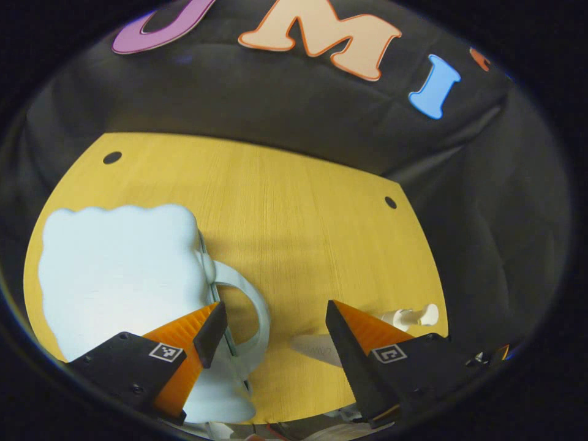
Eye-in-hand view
<question>Tell me whether the spot at <316, 92> is closer to the camera than the spot at <228, 146>.
[1] No [2] Yes</question>
<answer>2</answer>
<question>Figure out whether the spot at <340, 288> or the table at <304, 214> is nearer the camera.
[1] the spot at <340, 288> [2] the table at <304, 214></question>
<answer>1</answer>
<question>How far off is the spot at <144, 143> from whoever took this picture?
[1] 26.8 in [2] 15.9 in</question>
<answer>2</answer>
